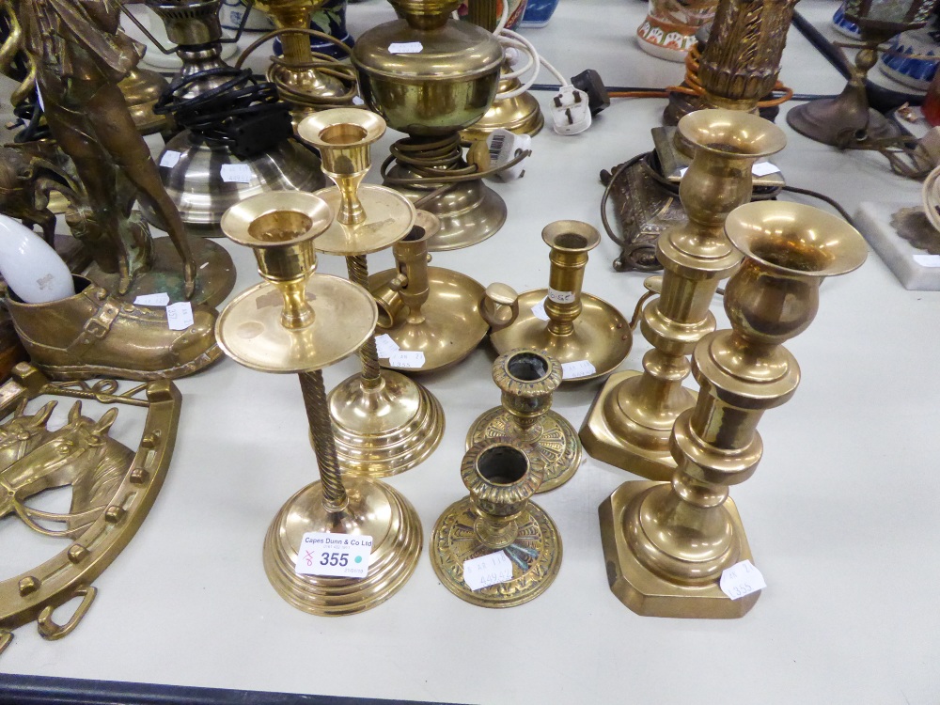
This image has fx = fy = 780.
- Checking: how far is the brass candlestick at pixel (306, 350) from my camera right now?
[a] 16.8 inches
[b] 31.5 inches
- a
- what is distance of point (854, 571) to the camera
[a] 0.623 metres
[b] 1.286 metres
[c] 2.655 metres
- a
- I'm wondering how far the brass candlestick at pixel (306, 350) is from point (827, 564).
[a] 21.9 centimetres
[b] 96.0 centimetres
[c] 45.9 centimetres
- c
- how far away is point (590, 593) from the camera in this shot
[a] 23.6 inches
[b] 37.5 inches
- a
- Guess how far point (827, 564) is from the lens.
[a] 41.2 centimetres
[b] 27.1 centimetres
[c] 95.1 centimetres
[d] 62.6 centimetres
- d
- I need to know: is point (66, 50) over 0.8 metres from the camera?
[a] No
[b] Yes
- a
